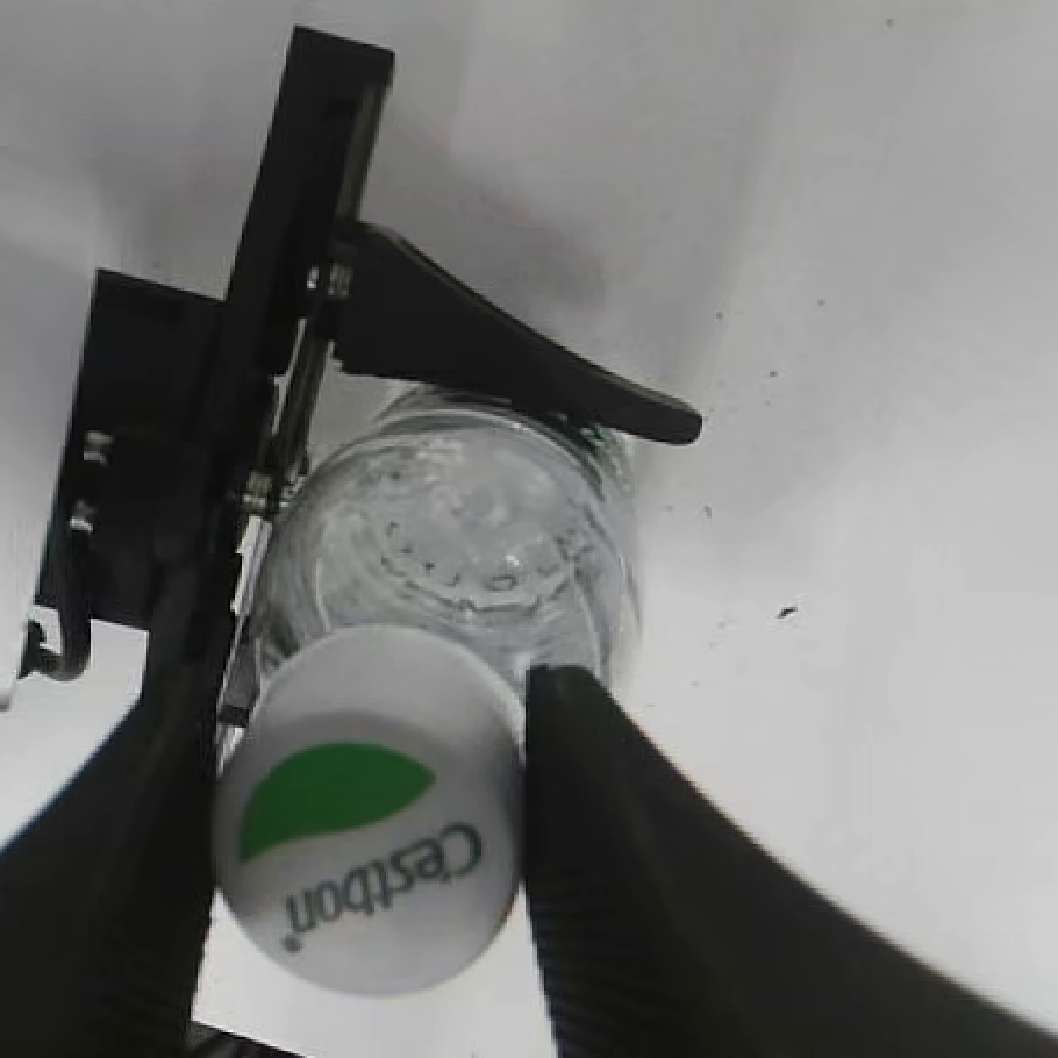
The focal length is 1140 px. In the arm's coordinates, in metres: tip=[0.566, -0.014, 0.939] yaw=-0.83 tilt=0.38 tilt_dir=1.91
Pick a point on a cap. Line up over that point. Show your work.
Cap: at (373, 852)
Spot straight below the gripper: (376, 754)
Offset right in the image ≈ 0.007 m
Offset up in the image ≈ 0.002 m
Image right, in the arm's axes = (cos(yaw), sin(yaw)) = (cos(-0.83), sin(-0.83)) = (0.675, -0.738)
Image up, in the arm's axes = (-sin(yaw), cos(yaw)) = (0.738, 0.675)
Move = offset right × image right + offset up × image up = 0.007 × (0.675, -0.738) + 0.002 × (0.738, 0.675) = (0.006, -0.004) m
Target = tip + move = (0.566, -0.014) + (0.006, -0.004) = (0.572, -0.018) m
Length of the move = √(0.006² + (-0.004)²) = 0.007 m
Already lined up (within 0.02 m)? 0.007 < 0.02, so yes
